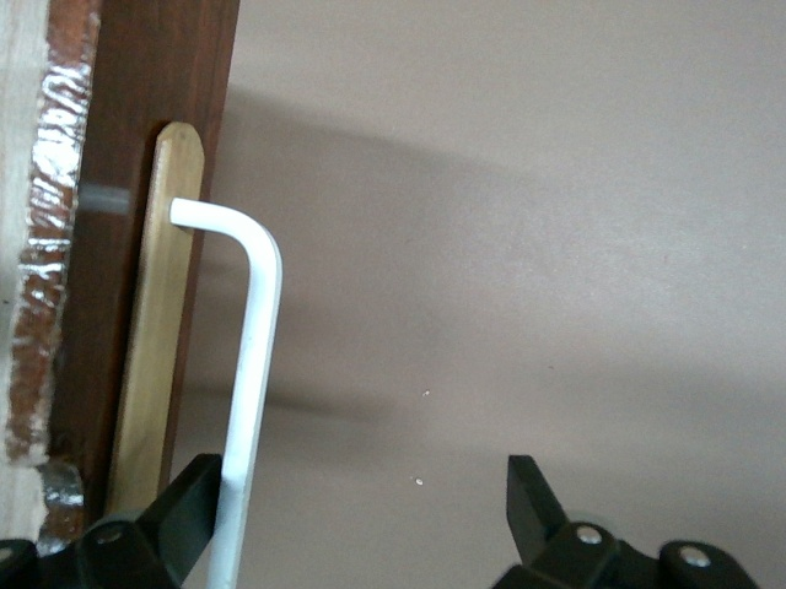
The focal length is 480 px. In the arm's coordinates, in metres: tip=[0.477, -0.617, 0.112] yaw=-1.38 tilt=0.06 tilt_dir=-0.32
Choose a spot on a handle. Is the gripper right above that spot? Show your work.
Handle: at (252, 368)
Spot straight below the gripper: (373, 398)
Gap right in the picture ~ -0.029 m
Gap up in the picture ~ 0.045 m
Picture right, in the arm's axes = (cos(yaw), sin(yaw)) = (cos(-1.38), sin(-1.38)) = (0.190, -0.982)
Picture up, in the arm's axes = (-sin(yaw), cos(yaw)) = (0.982, 0.190)
Move = gap right * picture right + gap up * picture up = -0.029 * (0.190, -0.982) + 0.045 * (0.982, 0.190) = (0.039, 0.037) m
Target = tip + move = (0.477, -0.617) + (0.039, 0.037) = (0.516, -0.580) m
Length of the move = sqrt(0.039**2 + 0.037**2) = 0.054 m
Lined up (within 0.02 m)? 0.054 >= 0.02, so no
